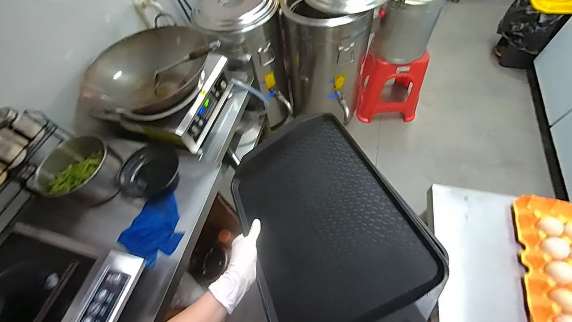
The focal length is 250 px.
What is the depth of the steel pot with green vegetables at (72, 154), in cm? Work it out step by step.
Edge pixels: (35, 169), (120, 169)
Physical size ≈ 26.3 cm
Size in pixels = 120 − 35 = 85 px
Distance from the camera = focal length × physical size / size in pixels = 250 × 26.3 / 85 = 77.4 cm
